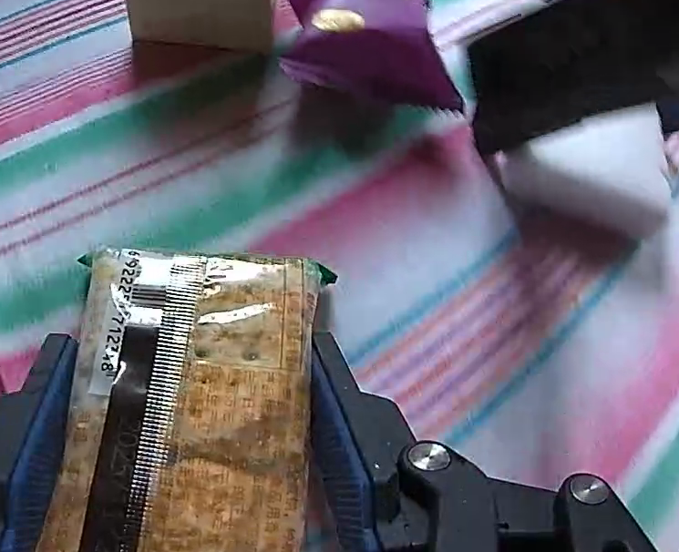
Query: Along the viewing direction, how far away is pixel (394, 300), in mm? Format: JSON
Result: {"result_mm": 141}
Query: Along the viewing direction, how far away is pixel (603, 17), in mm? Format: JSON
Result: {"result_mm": 84}
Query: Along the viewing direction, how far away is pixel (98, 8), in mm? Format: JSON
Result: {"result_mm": 183}
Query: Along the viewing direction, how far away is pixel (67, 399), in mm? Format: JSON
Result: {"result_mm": 95}
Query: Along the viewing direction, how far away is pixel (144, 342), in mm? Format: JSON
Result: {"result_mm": 104}
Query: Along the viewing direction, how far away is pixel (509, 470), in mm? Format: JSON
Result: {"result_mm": 124}
